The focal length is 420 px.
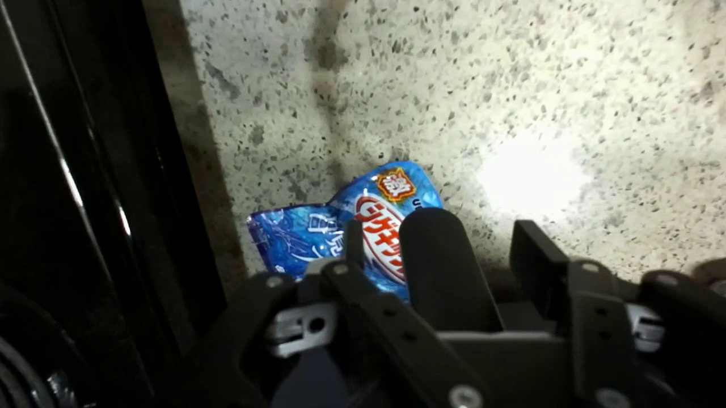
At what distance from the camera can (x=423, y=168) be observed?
0.24 metres

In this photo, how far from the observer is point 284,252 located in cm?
24.7

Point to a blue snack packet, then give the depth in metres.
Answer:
(370, 211), 0.235 metres

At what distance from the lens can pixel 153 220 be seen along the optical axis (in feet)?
0.69

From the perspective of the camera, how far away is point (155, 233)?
8.32 inches

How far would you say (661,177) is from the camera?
24.3 centimetres

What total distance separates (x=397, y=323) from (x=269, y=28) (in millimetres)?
175

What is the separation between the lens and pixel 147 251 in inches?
7.99

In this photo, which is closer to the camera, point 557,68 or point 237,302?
point 237,302

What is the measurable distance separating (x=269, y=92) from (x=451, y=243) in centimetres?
12.3

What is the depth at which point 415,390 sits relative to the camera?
73mm

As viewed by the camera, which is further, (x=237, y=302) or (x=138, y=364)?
(x=138, y=364)

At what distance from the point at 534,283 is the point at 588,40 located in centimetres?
14.4

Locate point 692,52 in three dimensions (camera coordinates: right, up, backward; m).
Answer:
(0.171, 0.080, -0.218)

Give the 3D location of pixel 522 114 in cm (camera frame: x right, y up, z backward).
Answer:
(8.6, 5.0, -22.9)

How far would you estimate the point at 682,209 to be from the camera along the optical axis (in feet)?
0.82

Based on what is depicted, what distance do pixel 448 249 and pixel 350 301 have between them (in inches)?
3.82

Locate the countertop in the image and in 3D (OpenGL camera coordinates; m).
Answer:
(482, 85), at (0.063, 0.064, -0.223)

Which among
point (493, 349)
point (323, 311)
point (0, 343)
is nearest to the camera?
point (493, 349)
